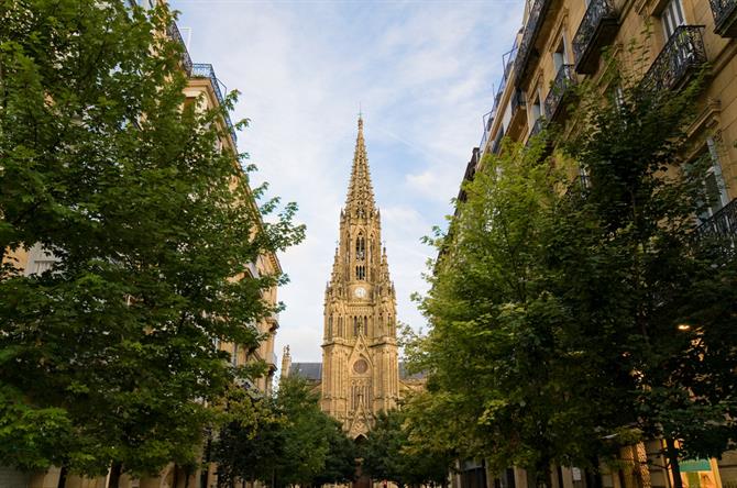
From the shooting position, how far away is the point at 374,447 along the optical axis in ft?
231

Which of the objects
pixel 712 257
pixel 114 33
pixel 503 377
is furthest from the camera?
pixel 503 377

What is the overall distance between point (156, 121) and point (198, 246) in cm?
269

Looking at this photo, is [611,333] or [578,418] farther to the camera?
[578,418]

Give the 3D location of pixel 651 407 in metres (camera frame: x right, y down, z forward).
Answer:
(4.16, 2.40, 8.29)

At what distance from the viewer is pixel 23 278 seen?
862 cm

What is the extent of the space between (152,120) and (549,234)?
26.8 ft

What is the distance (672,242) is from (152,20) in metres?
10.5

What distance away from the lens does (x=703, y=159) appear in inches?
353

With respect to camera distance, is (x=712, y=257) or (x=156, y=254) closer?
(x=712, y=257)

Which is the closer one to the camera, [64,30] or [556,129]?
[64,30]

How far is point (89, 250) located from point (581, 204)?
8.75 metres

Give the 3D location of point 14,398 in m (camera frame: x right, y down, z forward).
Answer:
(-4.95, 2.16, 7.89)

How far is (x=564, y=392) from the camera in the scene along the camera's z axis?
12.5 m

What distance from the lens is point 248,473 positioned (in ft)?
89.6

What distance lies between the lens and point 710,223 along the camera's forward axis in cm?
1055

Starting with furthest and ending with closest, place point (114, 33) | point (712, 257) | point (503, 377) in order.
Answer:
point (503, 377) → point (114, 33) → point (712, 257)

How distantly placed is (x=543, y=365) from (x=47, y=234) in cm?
991

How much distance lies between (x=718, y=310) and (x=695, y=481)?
595cm

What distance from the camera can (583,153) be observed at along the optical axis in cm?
1009

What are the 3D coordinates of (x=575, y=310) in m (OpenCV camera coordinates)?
(3.38, 1.09, 9.20)

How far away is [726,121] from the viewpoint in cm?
1087

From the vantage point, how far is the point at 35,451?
7.88m
